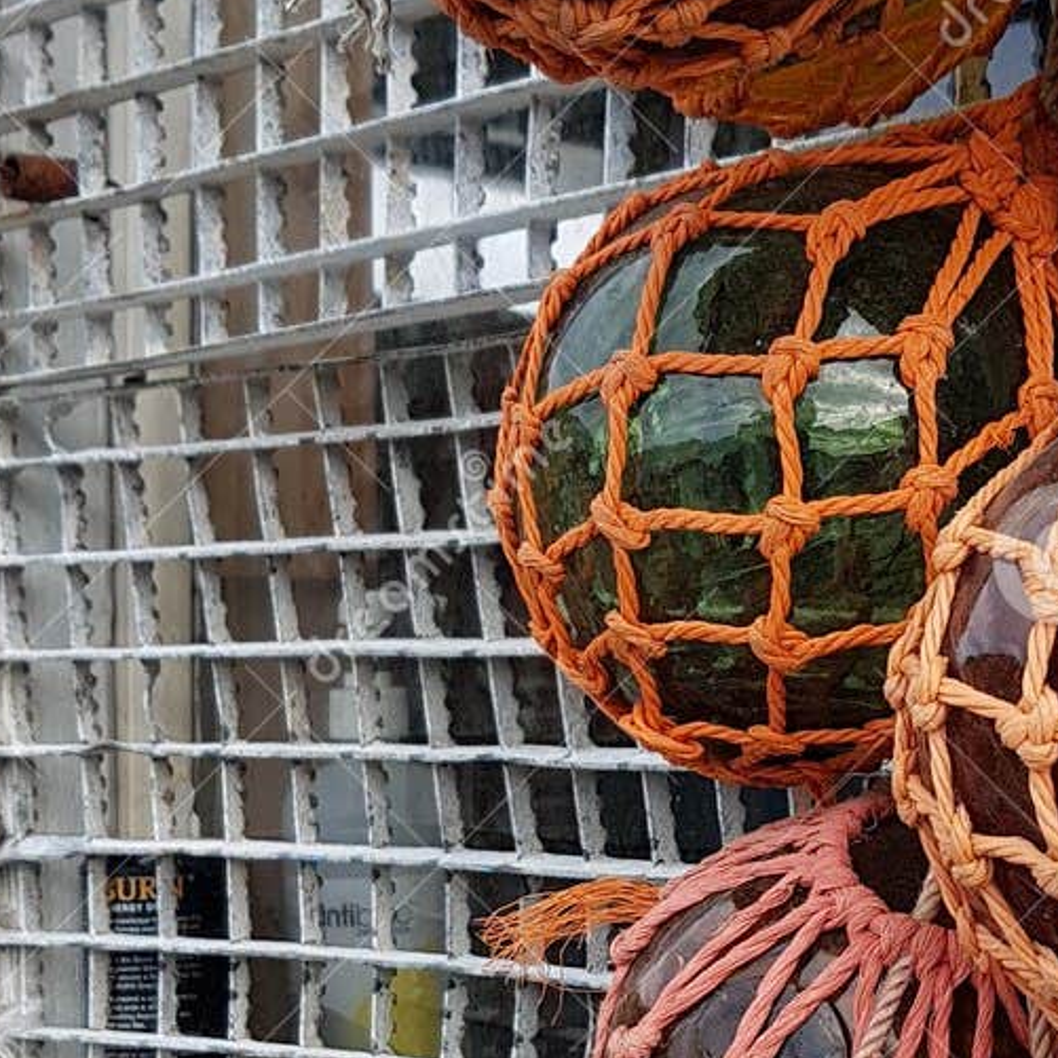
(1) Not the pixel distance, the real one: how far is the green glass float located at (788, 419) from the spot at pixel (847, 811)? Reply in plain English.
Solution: Approximately 5.4 inches.
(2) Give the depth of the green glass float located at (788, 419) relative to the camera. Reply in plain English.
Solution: Approximately 37.3 inches.
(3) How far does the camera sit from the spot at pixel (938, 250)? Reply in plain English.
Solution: Looks like 38.3 inches.
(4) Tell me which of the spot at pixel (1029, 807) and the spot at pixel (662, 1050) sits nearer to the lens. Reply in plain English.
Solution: The closer one is the spot at pixel (1029, 807).
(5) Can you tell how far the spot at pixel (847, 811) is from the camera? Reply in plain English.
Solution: About 39.7 inches from the camera.
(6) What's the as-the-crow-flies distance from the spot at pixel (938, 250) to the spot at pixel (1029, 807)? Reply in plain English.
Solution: Somewhere around 9.5 inches.
